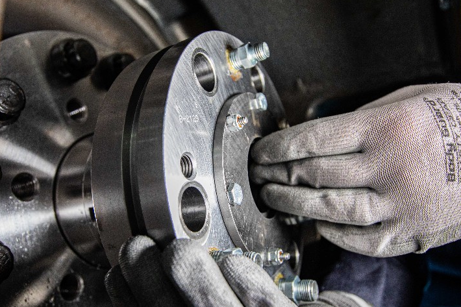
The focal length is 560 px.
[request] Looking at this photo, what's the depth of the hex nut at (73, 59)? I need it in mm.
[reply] approx. 429 mm
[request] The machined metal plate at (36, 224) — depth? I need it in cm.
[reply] approx. 40.5 cm
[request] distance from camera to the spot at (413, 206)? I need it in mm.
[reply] approx. 356 mm
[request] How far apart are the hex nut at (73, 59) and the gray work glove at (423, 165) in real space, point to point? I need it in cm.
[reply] approx. 26.4 cm
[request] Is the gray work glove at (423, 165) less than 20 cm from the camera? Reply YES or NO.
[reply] NO
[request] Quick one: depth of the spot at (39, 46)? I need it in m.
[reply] approx. 0.422 m
